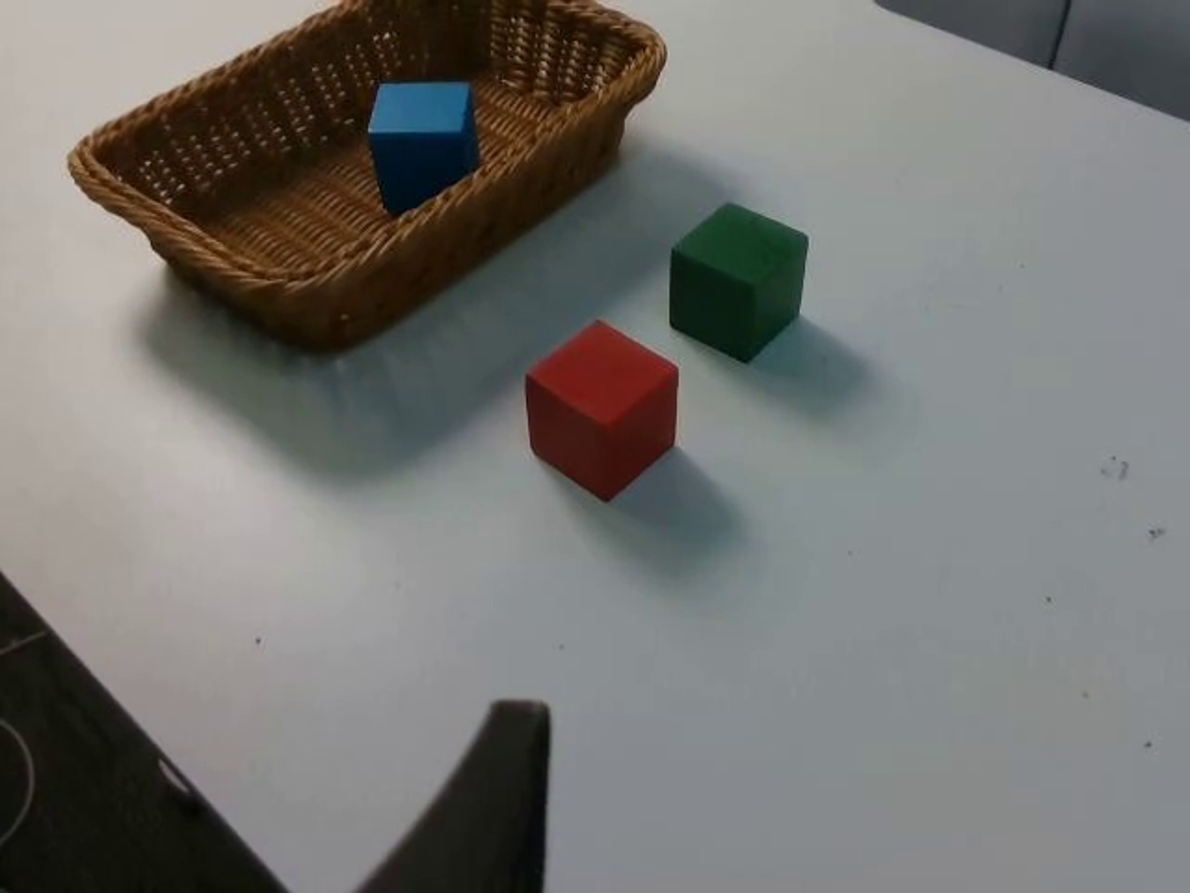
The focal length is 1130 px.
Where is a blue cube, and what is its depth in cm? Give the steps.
Position in the image: (423, 140)
Endpoints: (370, 150), (476, 141)
Size in pixels = √((476 - 370)² + (150 - 141)²) = 106 px
True size ≈ 5.7 cm
Depth = focal length · true size / size in pixels = 1130 · 5.7 / 106 = 60.8 cm
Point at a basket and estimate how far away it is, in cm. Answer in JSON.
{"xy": [465, 222], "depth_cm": 57.8}
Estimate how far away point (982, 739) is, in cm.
43.0
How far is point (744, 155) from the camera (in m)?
0.693
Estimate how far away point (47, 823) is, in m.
1.248
